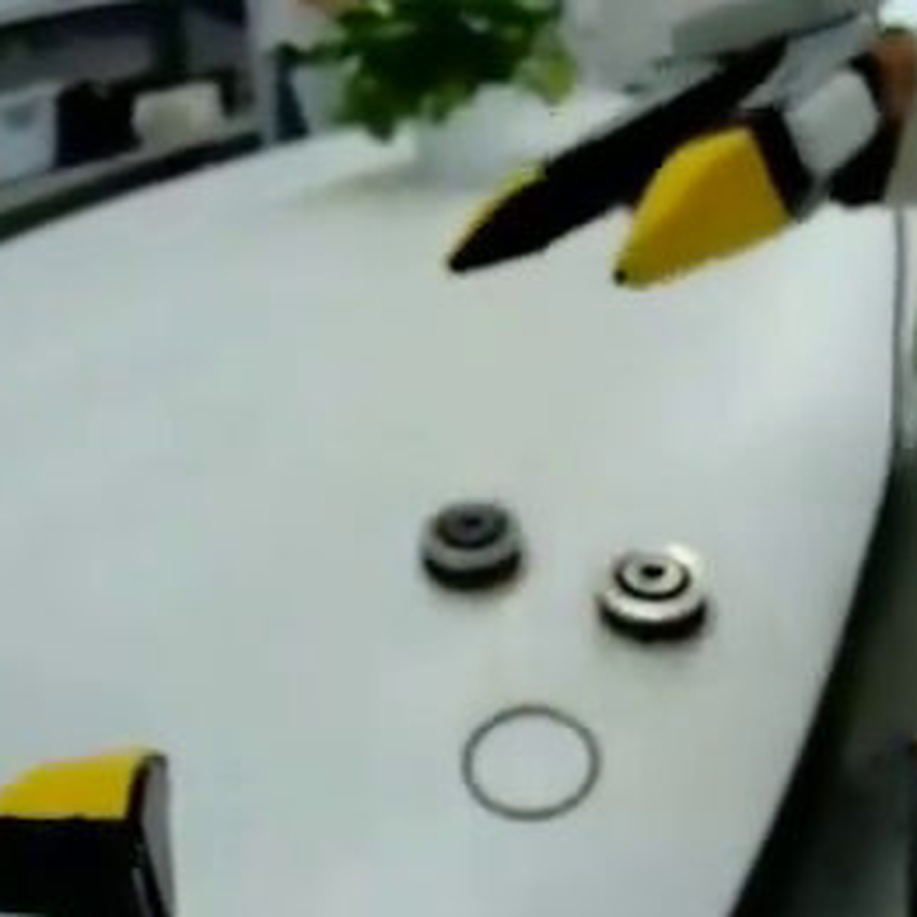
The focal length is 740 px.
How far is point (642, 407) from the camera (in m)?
0.422
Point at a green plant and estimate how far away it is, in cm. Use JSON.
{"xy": [418, 43], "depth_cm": 83.6}
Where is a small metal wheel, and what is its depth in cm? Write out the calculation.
Location: (652, 600)
Endpoints: (600, 595), (708, 595)
Size in pixels = 708 - 600 = 108 px
Actual size ≈ 4.1 cm
Distance = focal length · actual size / size in pixels = 740 · 4.1 / 108 = 28.1 cm
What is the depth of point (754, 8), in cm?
22.1
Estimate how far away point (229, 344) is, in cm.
52.8
